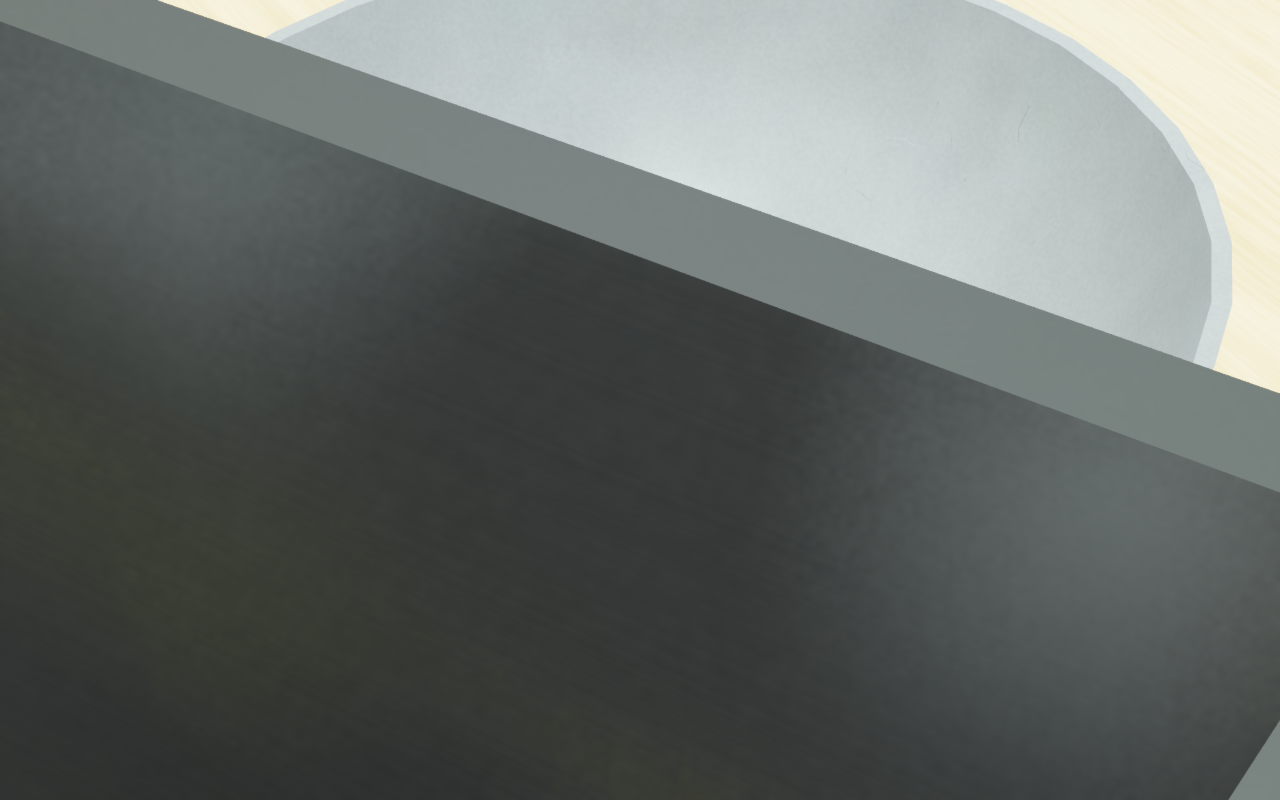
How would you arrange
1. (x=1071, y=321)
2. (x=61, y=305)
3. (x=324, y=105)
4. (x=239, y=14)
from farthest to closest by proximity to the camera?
(x=239, y=14)
(x=61, y=305)
(x=324, y=105)
(x=1071, y=321)

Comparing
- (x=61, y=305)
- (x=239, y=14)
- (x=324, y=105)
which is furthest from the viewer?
(x=239, y=14)

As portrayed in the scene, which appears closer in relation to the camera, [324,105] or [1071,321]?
[1071,321]

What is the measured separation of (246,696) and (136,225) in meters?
0.058

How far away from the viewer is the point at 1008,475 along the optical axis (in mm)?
191

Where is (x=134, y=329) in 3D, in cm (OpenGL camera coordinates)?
(-4.7, 0.7, -24.5)

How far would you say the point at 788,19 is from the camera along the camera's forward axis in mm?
469

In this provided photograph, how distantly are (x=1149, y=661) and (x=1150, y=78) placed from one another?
0.349 meters

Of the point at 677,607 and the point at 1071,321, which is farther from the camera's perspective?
the point at 677,607

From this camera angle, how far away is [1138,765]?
200 mm

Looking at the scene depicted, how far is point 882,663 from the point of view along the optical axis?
0.210 metres

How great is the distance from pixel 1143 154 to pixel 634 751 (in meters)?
0.216

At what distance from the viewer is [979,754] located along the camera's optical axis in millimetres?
210

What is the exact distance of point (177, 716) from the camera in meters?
0.282

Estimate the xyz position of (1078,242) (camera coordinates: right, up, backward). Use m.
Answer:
(0.072, 0.026, -0.435)

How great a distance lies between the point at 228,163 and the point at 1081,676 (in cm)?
8.2

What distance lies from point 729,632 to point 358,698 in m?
0.053

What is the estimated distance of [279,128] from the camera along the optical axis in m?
0.216

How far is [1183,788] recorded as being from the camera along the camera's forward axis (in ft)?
0.652

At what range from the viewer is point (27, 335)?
256mm

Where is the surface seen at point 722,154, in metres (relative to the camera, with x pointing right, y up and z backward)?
(0.015, 0.044, -0.474)

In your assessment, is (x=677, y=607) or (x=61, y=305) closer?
(x=677, y=607)

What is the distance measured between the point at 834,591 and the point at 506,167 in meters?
0.042
